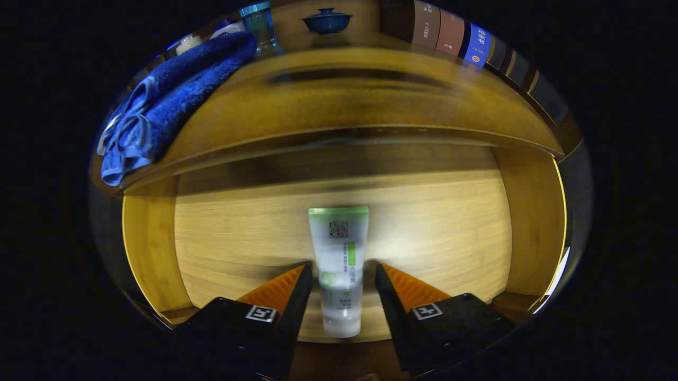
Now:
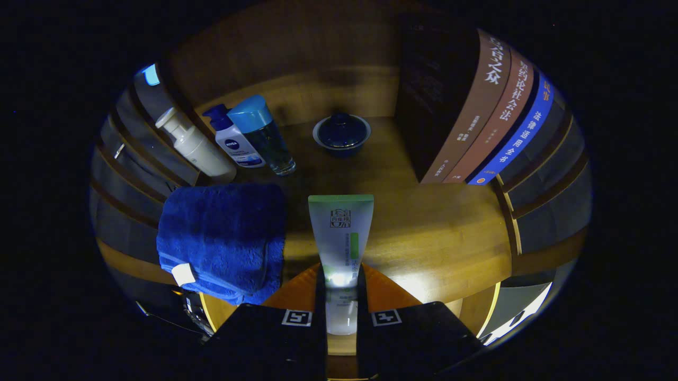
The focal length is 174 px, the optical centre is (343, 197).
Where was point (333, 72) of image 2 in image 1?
out of view
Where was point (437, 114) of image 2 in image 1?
out of view
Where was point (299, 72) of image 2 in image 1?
out of view
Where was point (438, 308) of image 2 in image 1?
on the gripper
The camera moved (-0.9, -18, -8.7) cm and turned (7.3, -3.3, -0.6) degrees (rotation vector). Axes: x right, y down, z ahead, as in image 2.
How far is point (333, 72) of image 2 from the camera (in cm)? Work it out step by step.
In image 1: out of view, so can't triangulate
Estimated depth ≈ 18.6 cm
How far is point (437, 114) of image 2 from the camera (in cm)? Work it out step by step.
In image 1: out of view, so can't triangulate
Estimated depth ≈ 13.6 cm
